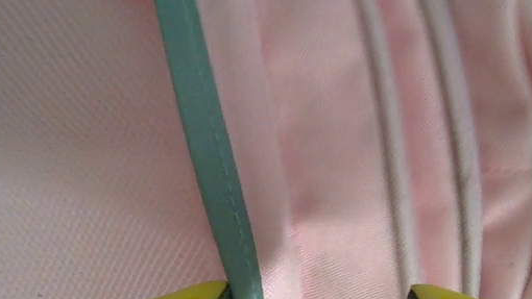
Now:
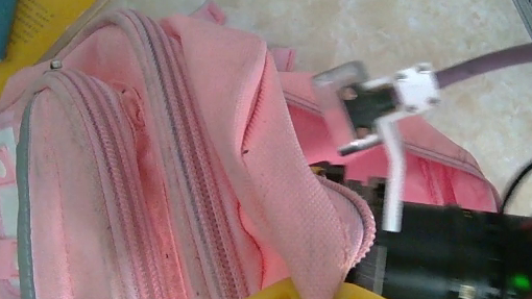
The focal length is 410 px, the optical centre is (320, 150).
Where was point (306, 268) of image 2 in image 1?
moved
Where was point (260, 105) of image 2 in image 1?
moved
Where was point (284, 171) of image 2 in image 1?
moved
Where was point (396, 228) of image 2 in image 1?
moved
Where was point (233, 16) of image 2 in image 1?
out of view
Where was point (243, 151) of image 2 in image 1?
moved
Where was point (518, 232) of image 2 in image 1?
on the gripper
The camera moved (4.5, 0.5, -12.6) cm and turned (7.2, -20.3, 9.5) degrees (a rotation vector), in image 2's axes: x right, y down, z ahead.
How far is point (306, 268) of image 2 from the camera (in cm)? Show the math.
In image 1: it moved, so can't triangulate
Depth by eye ≈ 8.2 cm
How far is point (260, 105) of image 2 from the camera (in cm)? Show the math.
In image 1: it moved, so can't triangulate
Depth by eye ≈ 10.2 cm
